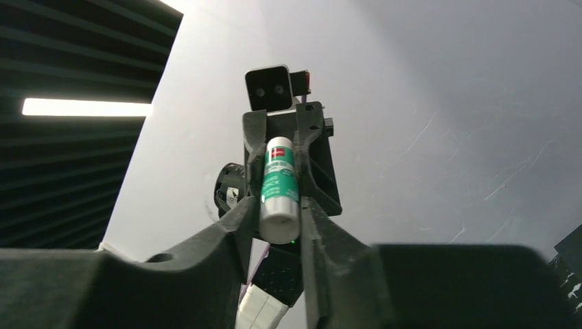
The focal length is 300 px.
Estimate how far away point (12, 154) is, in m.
1.791
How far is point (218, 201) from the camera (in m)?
0.334
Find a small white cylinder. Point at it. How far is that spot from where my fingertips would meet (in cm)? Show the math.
Where the fingertips would meet: pixel (275, 202), depth ≈ 14.9 cm
Small white cylinder: pixel (279, 227), depth ≈ 13.3 cm
Ahead = object depth - fingertip depth = 13.3 - 14.9 = -1.6 cm
Right of the fingertips ≈ 0.3 cm
Down from the fingertips ≈ 0.9 cm
Distance = sqrt(ahead^2 + right^2 + down^2) = sqrt((-1.6)^2 + 0.3^2 + 0.9^2) = 1.9 cm
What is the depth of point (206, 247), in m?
0.083
